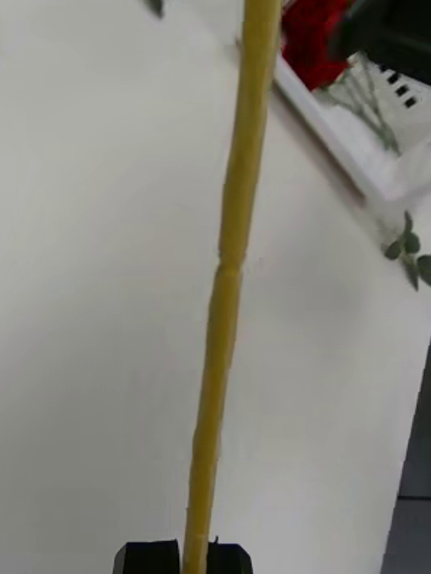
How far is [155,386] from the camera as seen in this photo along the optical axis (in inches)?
18.14

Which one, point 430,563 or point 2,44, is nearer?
point 2,44

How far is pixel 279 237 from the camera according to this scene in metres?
0.670

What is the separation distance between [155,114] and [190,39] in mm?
175

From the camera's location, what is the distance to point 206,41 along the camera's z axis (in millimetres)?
737

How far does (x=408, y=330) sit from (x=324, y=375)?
231 mm

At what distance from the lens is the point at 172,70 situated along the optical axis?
658 mm

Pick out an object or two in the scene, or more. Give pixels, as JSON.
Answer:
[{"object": "stem", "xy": [235, 249]}]

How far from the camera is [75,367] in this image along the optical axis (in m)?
0.418

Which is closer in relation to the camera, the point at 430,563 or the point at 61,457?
the point at 61,457

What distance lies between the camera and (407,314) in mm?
812

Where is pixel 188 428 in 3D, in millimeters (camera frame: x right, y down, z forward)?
(-22, 116, 467)

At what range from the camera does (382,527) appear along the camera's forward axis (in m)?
0.586

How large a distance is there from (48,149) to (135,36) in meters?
0.232

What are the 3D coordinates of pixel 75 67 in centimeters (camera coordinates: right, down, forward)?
(-13.7, -21.7, 54.7)

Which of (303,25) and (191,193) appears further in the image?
(303,25)

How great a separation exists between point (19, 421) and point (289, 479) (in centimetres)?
26.4

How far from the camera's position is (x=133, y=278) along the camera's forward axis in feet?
1.608
